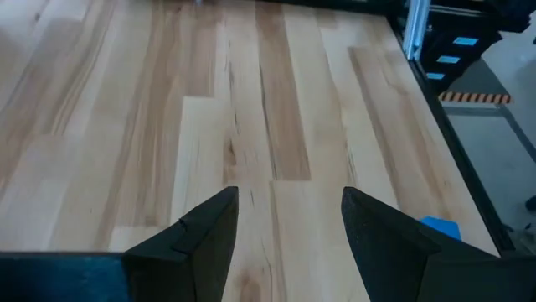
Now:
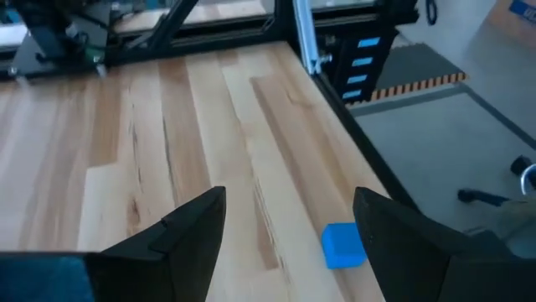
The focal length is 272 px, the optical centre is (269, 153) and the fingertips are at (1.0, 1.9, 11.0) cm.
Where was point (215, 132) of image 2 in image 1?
[311, 93]
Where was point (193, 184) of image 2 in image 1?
[289, 140]
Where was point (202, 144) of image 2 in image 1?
[297, 102]
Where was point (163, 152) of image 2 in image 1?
[259, 99]
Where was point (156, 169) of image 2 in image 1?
[251, 114]
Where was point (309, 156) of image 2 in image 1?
[402, 144]
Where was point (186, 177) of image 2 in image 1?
[281, 131]
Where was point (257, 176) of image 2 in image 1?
[350, 150]
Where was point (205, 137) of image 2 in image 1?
[301, 95]
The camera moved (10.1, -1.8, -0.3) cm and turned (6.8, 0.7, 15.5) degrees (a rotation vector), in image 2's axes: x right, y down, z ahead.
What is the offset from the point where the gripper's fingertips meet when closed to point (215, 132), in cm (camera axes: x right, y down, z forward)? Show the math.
Match in image 1: (311, 93)
Lens distortion: small
Corrected for the turn = (311, 93) rotated by (-6.8, -0.7, -15.5) degrees = (294, 117)
Disparity in x = 294 - 215 = 79 px
Pixels from centre = 294 - 269 = 25 px
Depth = (focal length * move right - pixels from centre * move ahead) / disparity = (272 * 10.1 - 25 * (-0.3)) / 79 = (2747.2 - (-7.5)) / 79 = 2754.7 / 79 = 34.9 cm
Right of the camera = (x - centre x) * depth / focal length = (215 - 269) * 34.9 / 272 = -6.9 cm
Down from the camera = (y - centre y) * depth / focal length = (132 - 153) * 34.9 / 272 = -2.7 cm
From the fingertips = (right, down, depth) - fingertips = (-6.9, -2.7, 34.9) - (1.0, 1.9, 11.0) = (-7.9, -4.6, 23.9) cm
Would the fingertips close on that exact spot? no
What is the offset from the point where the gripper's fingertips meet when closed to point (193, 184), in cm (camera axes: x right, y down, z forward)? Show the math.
Match in image 1: (289, 140)
Lens distortion: small
Corrected for the turn = (289, 140) rotated by (-6.8, -0.7, -15.5) degrees = (286, 167)
Disparity in x = 286 - 193 = 93 px
Pixels from centre = 286 - 269 = 17 px
Depth = (focal length * move right - pixels from centre * move ahead) / disparity = (272 * 10.1 - 17 * (-0.3)) / 93 = (2747.2 - (-5.1)) / 93 = 2752.3 / 93 = 29.6 cm
Right of the camera = (x - centre x) * depth / focal length = (193 - 269) * 29.6 / 272 = -8.3 cm
Down from the camera = (y - centre y) * depth / focal length = (184 - 153) * 29.6 / 272 = 3.4 cm
From the fingertips = (right, down, depth) - fingertips = (-8.3, 3.4, 29.6) - (1.0, 1.9, 11.0) = (-9.3, 1.5, 18.6) cm
Would the fingertips close on that exact spot? no
